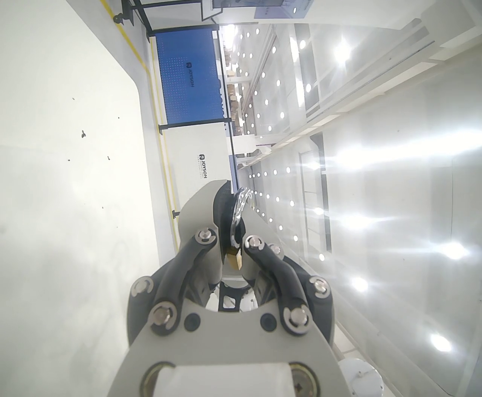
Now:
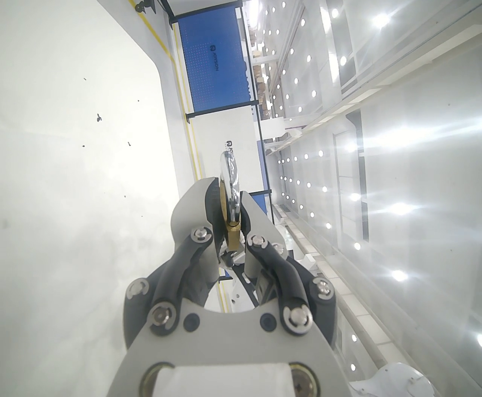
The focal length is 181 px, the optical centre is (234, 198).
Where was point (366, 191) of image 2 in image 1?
[328, 206]
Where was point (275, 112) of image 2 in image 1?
[246, 129]
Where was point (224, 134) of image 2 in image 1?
[197, 147]
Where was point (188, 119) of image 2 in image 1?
[161, 131]
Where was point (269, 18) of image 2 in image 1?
[243, 42]
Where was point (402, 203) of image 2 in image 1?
[359, 216]
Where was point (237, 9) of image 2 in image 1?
[214, 31]
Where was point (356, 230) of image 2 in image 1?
[320, 242]
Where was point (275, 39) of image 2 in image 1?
[248, 62]
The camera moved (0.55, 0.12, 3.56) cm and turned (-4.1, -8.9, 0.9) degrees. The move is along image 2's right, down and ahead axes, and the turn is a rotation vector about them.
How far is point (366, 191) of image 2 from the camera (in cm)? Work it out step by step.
Same point in image 1: (328, 206)
Lens distortion: small
Without the rotation = (328, 206) rotated by (4.1, 8.9, -0.9) degrees = (367, 191)
Shift in x = 367 - 366 = 1 px, too small to triangulate
Depth by eye ≈ 422.8 cm
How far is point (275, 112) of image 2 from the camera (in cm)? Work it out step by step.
Same point in image 1: (246, 129)
Lens distortion: small
Without the rotation = (246, 129) rotated by (4.1, 8.9, -0.9) degrees = (274, 111)
Shift in x = 274 - 275 = -1 px, too small to triangulate
Depth by eye ≈ 693.0 cm
